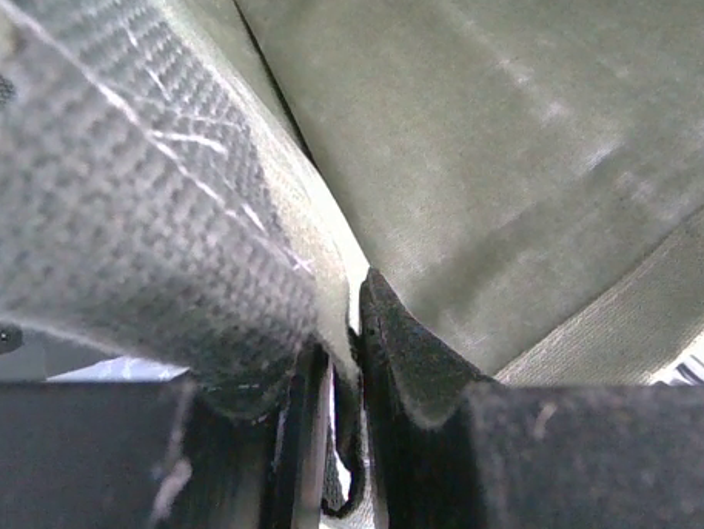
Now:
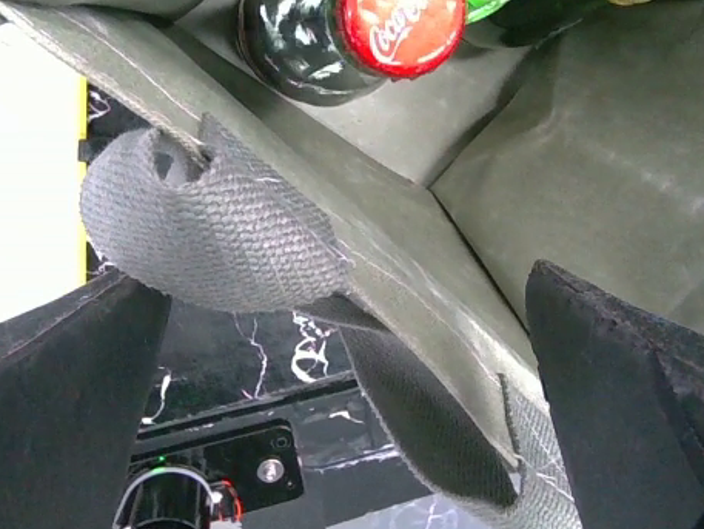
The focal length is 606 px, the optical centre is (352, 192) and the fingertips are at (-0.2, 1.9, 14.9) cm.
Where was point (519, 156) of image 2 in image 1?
out of view
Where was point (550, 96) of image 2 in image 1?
out of view
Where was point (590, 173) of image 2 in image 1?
[439, 39]
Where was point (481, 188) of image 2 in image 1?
[302, 20]
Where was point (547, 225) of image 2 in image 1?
[379, 91]
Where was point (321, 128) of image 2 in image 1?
out of view
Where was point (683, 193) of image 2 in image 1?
[538, 94]
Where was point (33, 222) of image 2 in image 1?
out of view
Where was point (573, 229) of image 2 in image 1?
[410, 103]
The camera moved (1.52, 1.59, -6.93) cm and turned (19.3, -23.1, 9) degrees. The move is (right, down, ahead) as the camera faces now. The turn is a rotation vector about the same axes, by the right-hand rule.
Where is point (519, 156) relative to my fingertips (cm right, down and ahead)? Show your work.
Same point in image 1: out of view, so can't triangulate
Depth by eye ≈ 35.1 cm
Right of the camera = (x - centre x) · depth / focal length = (519 - 352) · 35.1 / 606 = 9.7 cm
Down from the camera = (y - centre y) · depth / focal length = (156 - 192) · 35.1 / 606 = -2.1 cm
From the fingertips = (right, down, depth) - fingertips = (9.7, -2.1, 35.1) - (-0.2, 1.9, 14.9) = (9.9, -4.0, 20.2) cm
Is that point where the fingertips would close? no
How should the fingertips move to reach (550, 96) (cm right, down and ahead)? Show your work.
Same point in image 1: out of view, so can't triangulate
Depth by eye ≈ 36.1 cm
Right of the camera = (x - centre x) · depth / focal length = (550 - 352) · 36.1 / 606 = 11.8 cm
Down from the camera = (y - centre y) · depth / focal length = (96 - 192) · 36.1 / 606 = -5.7 cm
From the fingertips = (right, down, depth) - fingertips = (11.8, -5.7, 36.1) - (-0.2, 1.9, 14.9) = (12.0, -7.6, 21.2) cm
Is that point where the fingertips would close? no
